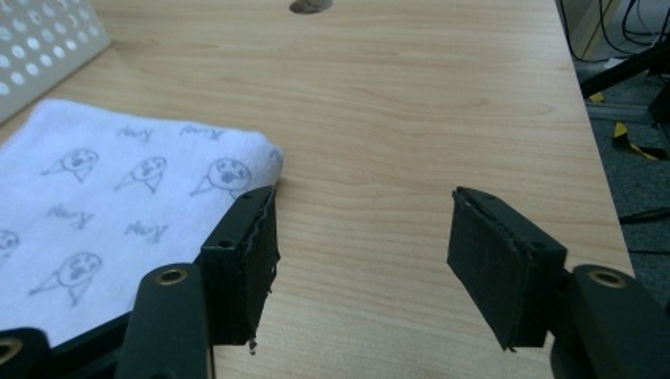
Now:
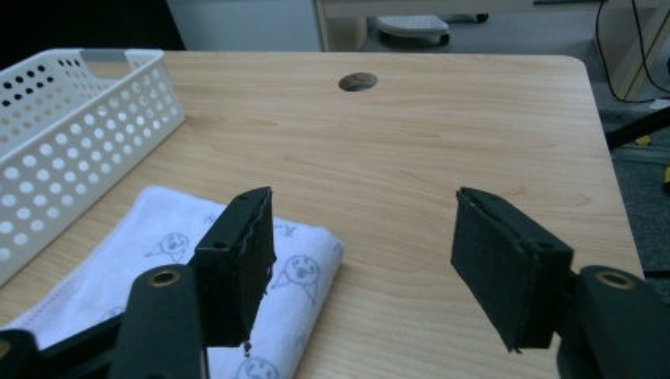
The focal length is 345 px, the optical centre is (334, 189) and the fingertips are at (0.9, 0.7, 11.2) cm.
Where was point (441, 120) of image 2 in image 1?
[400, 39]
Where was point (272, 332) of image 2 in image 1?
[188, 241]
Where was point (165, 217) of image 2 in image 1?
[69, 132]
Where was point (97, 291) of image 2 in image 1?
out of view
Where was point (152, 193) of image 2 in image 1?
[53, 106]
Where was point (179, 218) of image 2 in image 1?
[87, 133]
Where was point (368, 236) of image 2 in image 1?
[315, 151]
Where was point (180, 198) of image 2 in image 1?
[90, 111]
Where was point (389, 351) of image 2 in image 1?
[334, 266]
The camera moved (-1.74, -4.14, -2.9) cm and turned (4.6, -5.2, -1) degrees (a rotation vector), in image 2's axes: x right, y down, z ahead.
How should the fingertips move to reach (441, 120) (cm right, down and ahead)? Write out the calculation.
In image 1: (400, 39)
Lens distortion: small
With the camera's turn undone = (400, 39) rotated by (-4.6, 5.2, 1) degrees = (433, 69)
Shift in y = 69 - 120 = -51 px
Pixels from centre = 69 - 189 = -120 px
Depth = (focal length · move down - pixels from centre · move ahead) / shift = (345 · (-4.14) - (-120) · (-2.9)) / (-51) = (-1428.3 - 348) / (-51) = -1776.3 / (-51) = 34.8 cm
Right of the camera = (x - centre x) · depth / focal length = (441 - 334) · 34.8 / 345 = 10.8 cm
Down from the camera = (y - centre y) · depth / focal length = (120 - 189) · 34.8 / 345 = -7.0 cm
From the fingertips = (right, down, depth) - fingertips = (10.8, -7.0, 34.8) - (0.9, 0.7, 11.2) = (9.9, -7.7, 23.6) cm
Would closing now pinch that exact spot? no
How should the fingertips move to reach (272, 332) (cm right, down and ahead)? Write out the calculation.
In image 1: (188, 241)
Lens distortion: small
With the camera's turn undone = (188, 241) rotated by (-4.6, 5.2, 1) degrees = (221, 265)
Shift in y = 265 - 332 = -67 px
Pixels from centre = 265 - 189 = 76 px
Depth = (focal length · move down - pixels from centre · move ahead) / shift = (345 · (-4.14) - 76 · (-2.9)) / (-67) = (-1428.3 - (-220.4)) / (-67) = -1207.9 / (-67) = 18.0 cm
Right of the camera = (x - centre x) · depth / focal length = (272 - 334) · 18.0 / 345 = -3.2 cm
Down from the camera = (y - centre y) · depth / focal length = (332 - 189) · 18.0 / 345 = 7.5 cm
From the fingertips = (right, down, depth) - fingertips = (-3.2, 7.5, 18.0) - (0.9, 0.7, 11.2) = (-4.1, 6.8, 6.8) cm
Would closing now pinch that exact spot? no
